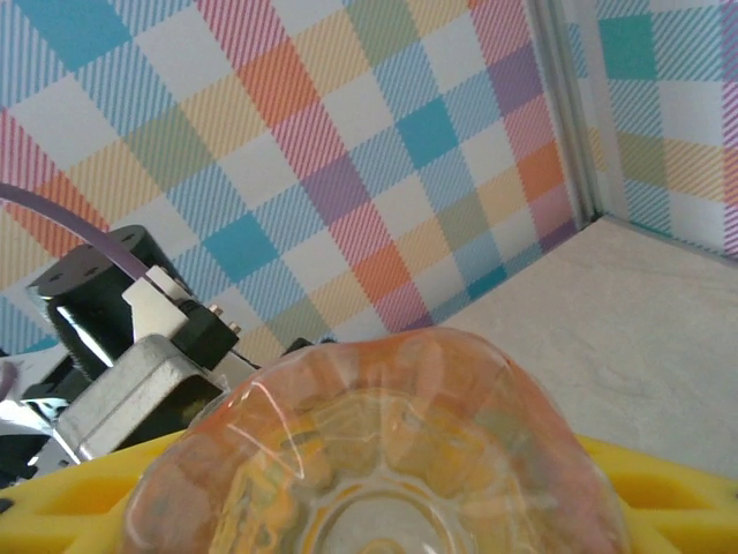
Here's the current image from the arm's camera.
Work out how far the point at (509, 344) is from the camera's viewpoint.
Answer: around 70.8 centimeters
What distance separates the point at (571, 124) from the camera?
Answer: around 78.4 centimeters
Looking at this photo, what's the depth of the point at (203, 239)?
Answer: around 68.1 centimeters
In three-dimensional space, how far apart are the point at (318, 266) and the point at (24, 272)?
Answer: around 41.8 centimeters
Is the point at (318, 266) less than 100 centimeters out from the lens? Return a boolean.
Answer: true
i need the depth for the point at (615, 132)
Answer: around 73.1 centimeters
